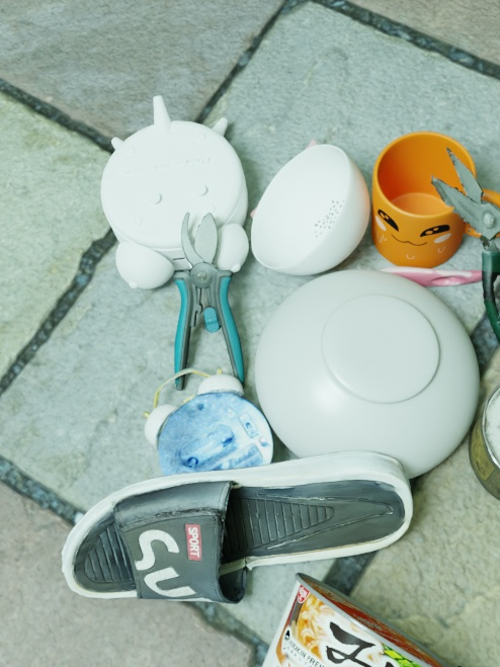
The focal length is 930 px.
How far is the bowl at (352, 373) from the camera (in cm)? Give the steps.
Opposite edges: (253, 373), (479, 373)
True size ≈ 17.3 cm
Size in pixels = 479 - 253 = 226 px
Depth = focal length * true size / size in pixels = 930 * 17.3 / 226 = 71.2 cm
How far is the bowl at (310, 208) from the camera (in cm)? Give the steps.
Opposite edges: (313, 141), (313, 275)
True size ≈ 11.1 cm
Size in pixels = 275 - 141 = 134 px
Depth = focal length * true size / size in pixels = 930 * 11.1 / 134 = 77.0 cm
